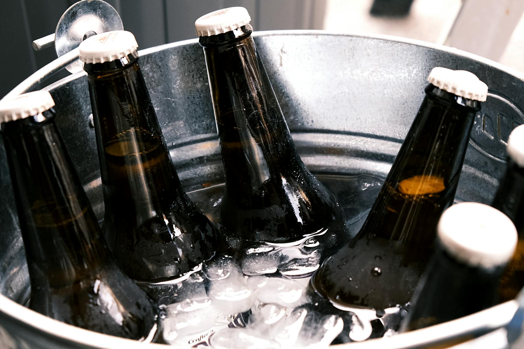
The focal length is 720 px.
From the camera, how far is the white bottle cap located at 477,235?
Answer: The image puts the white bottle cap located at 477,235 at a depth of 28 centimetres.
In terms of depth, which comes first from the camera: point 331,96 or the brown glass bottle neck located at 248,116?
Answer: Between point 331,96 and the brown glass bottle neck located at 248,116, the one more in the foreground is the brown glass bottle neck located at 248,116.
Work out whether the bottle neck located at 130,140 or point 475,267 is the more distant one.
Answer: Of the pair the bottle neck located at 130,140 and point 475,267, the one farther out is the bottle neck located at 130,140.
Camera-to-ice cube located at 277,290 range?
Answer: Looking through the camera, the ice cube located at 277,290 is about 39 centimetres away.
